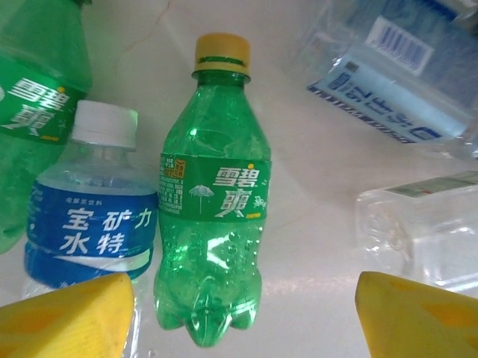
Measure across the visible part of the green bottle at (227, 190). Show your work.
Physical size: about 5.5 cm
Edges: (159, 187), (267, 193)
Apparent size = sqrt((267 - 159)^2 + (193 - 187)^2) = 108 px
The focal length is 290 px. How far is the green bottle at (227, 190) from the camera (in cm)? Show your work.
Distance = focal length * physical size / apparent size = 290 * 5.5 / 108 = 14.8 cm
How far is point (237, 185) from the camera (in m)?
0.141
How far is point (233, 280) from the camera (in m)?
0.150
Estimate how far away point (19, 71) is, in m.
0.124
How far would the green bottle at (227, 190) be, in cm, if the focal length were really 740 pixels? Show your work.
Distance = focal length * physical size / apparent size = 740 * 5.5 / 108 = 37.7 cm
